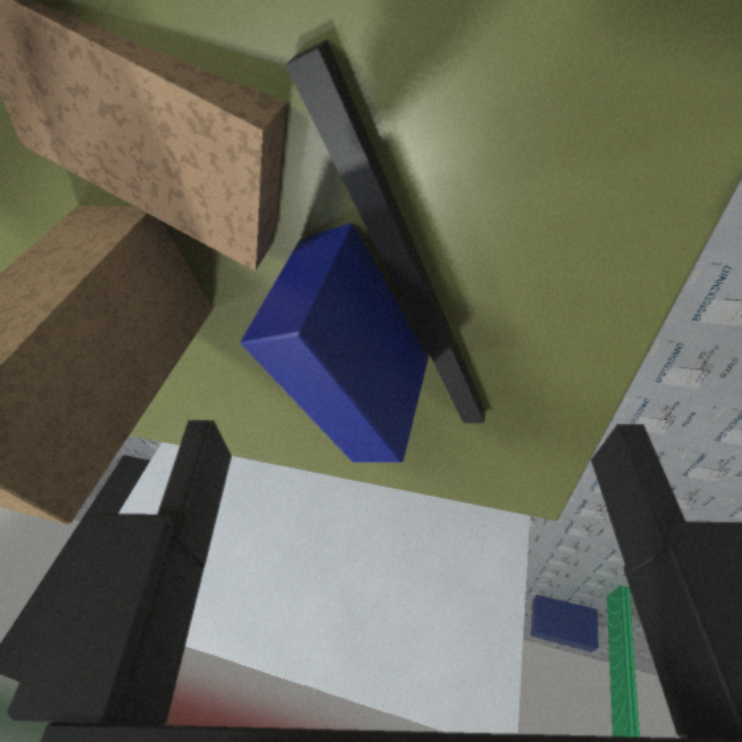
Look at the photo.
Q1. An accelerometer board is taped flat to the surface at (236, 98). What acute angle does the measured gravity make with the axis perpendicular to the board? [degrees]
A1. 90°

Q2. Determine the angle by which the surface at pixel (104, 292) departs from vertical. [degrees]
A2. 0°

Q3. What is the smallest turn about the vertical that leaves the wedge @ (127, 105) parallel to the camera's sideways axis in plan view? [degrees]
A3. 15°

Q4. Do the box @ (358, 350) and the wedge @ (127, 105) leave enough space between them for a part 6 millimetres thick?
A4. Yes

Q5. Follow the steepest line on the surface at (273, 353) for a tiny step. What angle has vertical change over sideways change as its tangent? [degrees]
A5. 0°

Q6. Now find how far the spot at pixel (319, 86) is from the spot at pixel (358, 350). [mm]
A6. 81 millimetres

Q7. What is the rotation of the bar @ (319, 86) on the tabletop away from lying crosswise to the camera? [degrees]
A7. 65°

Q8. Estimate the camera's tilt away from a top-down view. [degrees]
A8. 54°

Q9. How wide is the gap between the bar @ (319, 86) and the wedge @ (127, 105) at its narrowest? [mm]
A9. 10 millimetres

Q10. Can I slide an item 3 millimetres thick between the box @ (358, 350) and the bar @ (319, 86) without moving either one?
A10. Yes

